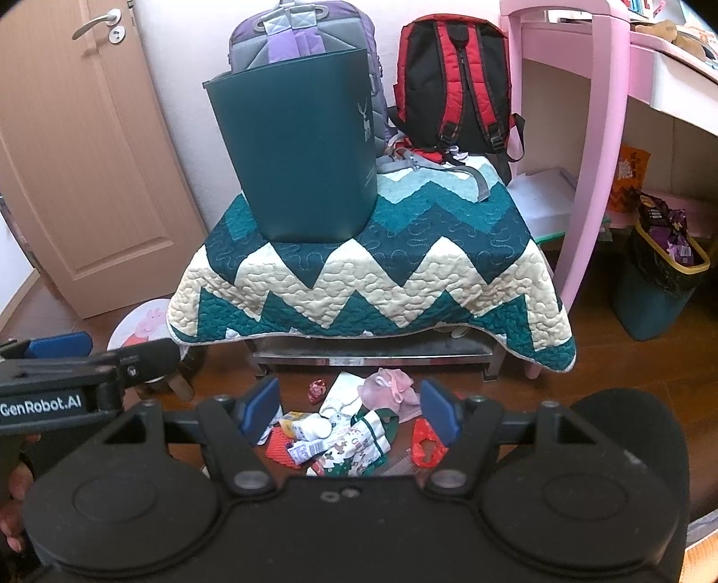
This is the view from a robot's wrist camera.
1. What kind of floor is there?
The floor is brown and looks like wood.
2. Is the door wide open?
No, the door looks closed.
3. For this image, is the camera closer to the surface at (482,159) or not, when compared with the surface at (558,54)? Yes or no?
No
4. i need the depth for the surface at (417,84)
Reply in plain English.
From where the picture was taken, the surface at (417,84) is about 63.0 cm away.
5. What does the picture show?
A black gripper faces a pile of small items on the floor, in front of a bench with a zigzag-patterned cover that holds a dark teal bin and two backpacks.
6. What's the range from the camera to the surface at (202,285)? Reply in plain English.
In this image, the depth of the surface at (202,285) is roughly 56.8 cm.
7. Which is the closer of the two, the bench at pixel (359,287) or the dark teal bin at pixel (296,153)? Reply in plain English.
For the bench at pixel (359,287) versus the dark teal bin at pixel (296,153), closer to the camera is the dark teal bin.
